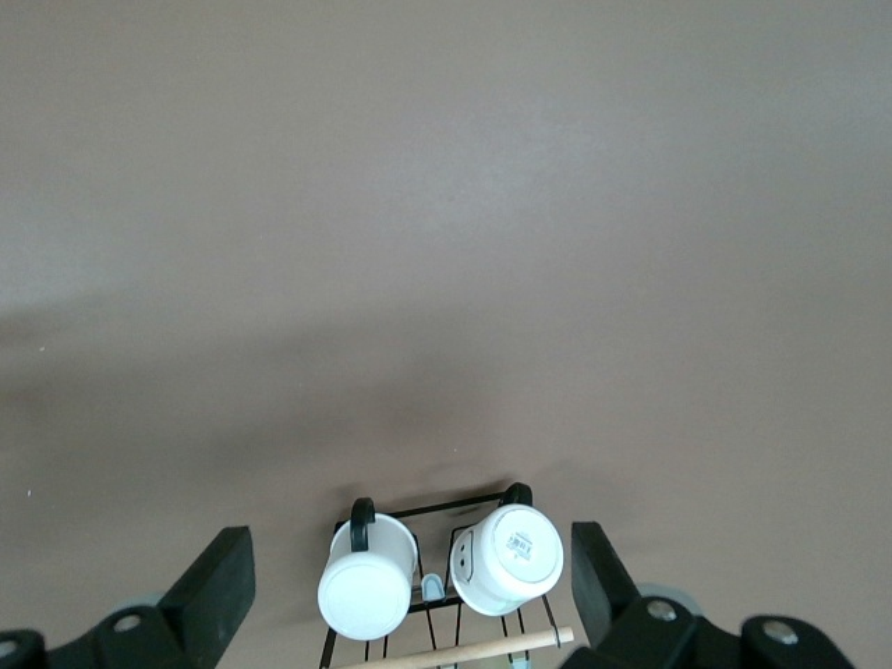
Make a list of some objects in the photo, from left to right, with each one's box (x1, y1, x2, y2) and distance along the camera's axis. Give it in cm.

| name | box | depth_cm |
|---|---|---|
| white mug | [318, 498, 418, 641] | 48.5 |
| white mug | [450, 503, 563, 616] | 49.0 |

